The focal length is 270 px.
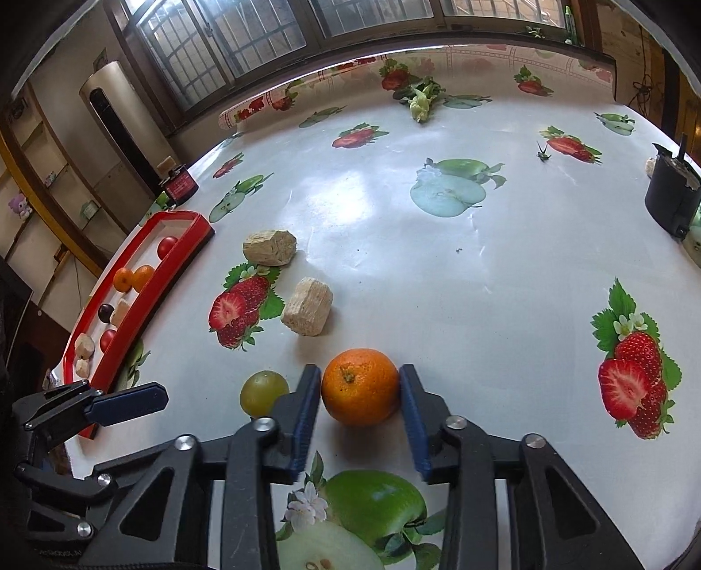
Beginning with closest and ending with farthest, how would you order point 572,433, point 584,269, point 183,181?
1. point 572,433
2. point 584,269
3. point 183,181

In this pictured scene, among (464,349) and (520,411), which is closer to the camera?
(520,411)

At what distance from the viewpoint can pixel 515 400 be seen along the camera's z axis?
0.10 metres

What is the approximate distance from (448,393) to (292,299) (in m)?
0.10

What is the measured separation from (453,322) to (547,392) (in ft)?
0.20

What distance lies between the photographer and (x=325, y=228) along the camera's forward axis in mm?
215

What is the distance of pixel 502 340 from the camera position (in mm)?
119

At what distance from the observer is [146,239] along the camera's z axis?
357mm

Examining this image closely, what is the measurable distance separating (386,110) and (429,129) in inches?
5.33

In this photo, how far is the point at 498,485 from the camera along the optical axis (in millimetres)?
80

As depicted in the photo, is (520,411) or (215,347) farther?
(215,347)

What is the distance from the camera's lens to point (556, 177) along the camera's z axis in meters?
0.17

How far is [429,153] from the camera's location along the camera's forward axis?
0.802 ft

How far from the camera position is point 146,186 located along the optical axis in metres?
1.51

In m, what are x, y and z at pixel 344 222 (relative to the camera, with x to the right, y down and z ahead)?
(-0.005, -0.049, 0.212)

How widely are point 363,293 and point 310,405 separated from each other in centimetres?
8.4

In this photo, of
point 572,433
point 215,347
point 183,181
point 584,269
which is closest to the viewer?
point 572,433

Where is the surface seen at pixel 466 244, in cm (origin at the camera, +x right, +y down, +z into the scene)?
(7.4, -2.7, 16.2)

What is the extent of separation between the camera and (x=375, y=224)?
0.653ft

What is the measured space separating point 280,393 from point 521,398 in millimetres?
115

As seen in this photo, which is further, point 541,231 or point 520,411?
point 541,231

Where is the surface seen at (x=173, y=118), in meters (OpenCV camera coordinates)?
(-1.369, -1.318, 1.483)

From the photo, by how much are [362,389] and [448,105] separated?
0.41 metres
